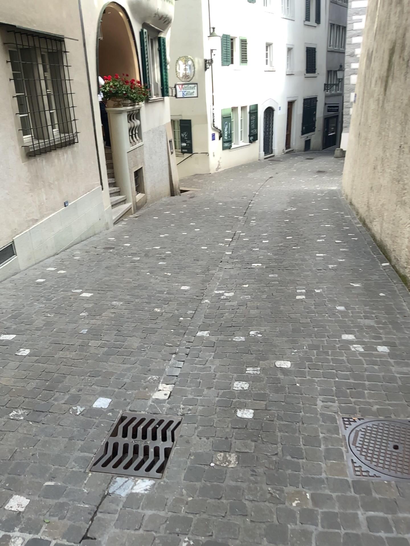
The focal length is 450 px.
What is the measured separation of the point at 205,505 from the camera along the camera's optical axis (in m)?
1.97

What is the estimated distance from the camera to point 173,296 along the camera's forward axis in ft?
15.0

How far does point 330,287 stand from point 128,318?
6.82 ft

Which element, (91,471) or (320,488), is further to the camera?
(91,471)

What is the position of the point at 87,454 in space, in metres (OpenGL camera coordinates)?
(-0.59, -0.95, -2.31)

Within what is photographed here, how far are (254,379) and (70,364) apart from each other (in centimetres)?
129

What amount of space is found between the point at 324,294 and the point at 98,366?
237cm

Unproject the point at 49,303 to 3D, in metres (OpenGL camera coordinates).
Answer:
(-1.50, -0.35, -4.39)

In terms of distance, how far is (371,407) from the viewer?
8.61 feet

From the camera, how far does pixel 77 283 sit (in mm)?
4938

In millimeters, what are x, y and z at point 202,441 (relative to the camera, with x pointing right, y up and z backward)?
(-7, -922, -2396)

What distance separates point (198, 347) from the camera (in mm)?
3467

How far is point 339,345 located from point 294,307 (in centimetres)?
85

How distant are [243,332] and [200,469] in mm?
1612

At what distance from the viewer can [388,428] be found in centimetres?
244

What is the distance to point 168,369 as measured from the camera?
3.16 m

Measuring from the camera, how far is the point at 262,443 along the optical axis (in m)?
2.35

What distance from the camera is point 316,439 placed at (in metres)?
2.37

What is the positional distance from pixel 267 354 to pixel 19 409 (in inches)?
66.5
